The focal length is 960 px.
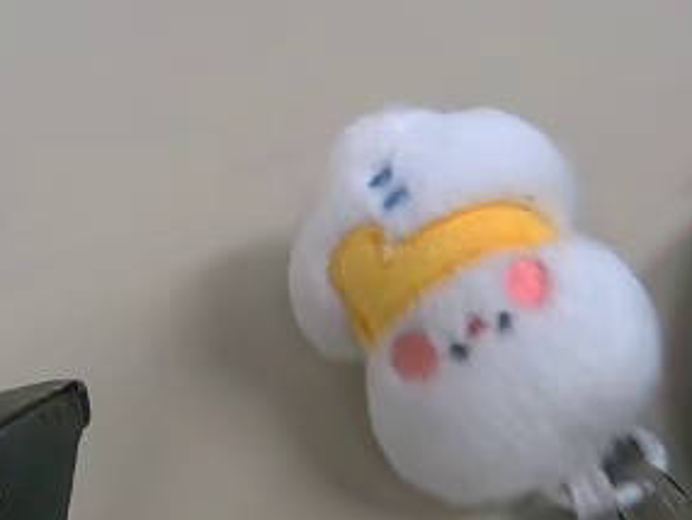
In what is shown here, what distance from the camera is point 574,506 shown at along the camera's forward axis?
158mm

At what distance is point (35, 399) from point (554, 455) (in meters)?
0.09

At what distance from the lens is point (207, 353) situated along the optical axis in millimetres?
188

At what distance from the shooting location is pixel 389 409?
0.16m

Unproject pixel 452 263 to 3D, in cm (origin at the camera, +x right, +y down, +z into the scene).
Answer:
(1.7, 0.1, 15.8)

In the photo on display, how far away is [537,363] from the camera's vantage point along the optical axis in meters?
0.15

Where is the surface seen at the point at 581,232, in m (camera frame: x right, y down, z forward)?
(0.050, -0.006, 0.211)

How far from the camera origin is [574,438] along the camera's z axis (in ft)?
0.50

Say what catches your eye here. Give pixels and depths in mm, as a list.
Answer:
- plush zip charm (484, 329): 153 mm

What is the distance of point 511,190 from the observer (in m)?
0.17

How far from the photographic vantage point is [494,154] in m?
0.17

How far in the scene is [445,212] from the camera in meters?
0.17
